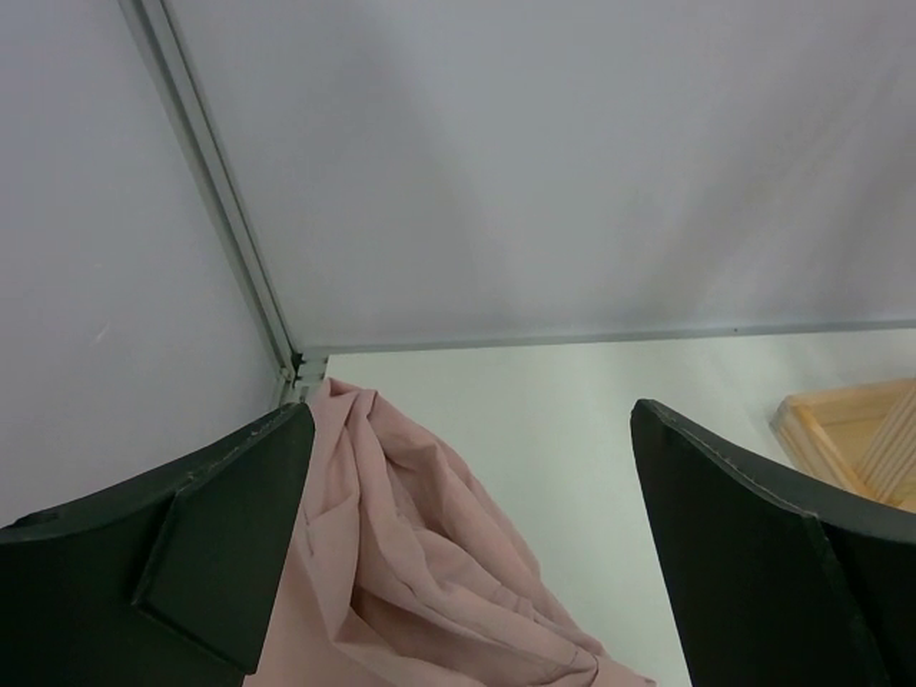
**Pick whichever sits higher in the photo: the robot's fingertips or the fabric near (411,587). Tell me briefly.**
The robot's fingertips are higher in the photo.

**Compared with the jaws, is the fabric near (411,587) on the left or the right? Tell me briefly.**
With respect to the fingers, the fabric near (411,587) is located on the left.

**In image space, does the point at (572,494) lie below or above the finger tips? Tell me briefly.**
In the photo, the point at (572,494) is below the finger tips.

